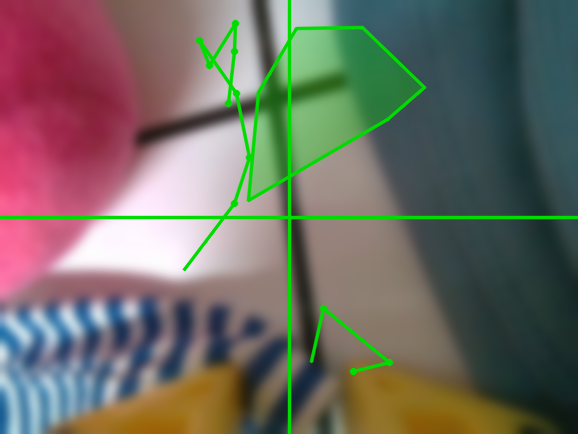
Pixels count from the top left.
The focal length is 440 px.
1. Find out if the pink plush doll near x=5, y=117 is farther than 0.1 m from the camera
Nope
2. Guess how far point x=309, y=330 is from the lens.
Along the camera's viewing axis, point x=309, y=330 is 0.098 m out.
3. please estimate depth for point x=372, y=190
Judging by eye, point x=372, y=190 is 0.093 m from the camera.
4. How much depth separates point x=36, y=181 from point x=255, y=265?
Subtracting the depth of point x=36, y=181 from that of point x=255, y=265 gives 0.031 m.
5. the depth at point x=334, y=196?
Point x=334, y=196 has a depth from the camera of 0.096 m.
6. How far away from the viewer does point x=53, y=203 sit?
The camera sees point x=53, y=203 at a depth of 0.077 m.
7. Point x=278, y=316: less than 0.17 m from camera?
Yep
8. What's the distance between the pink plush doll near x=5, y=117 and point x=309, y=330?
The estimated distance from point x=309, y=330 to the pink plush doll near x=5, y=117 is 0.070 m.
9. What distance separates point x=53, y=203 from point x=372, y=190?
Point x=53, y=203 and point x=372, y=190 sit about 0.061 m from each other.
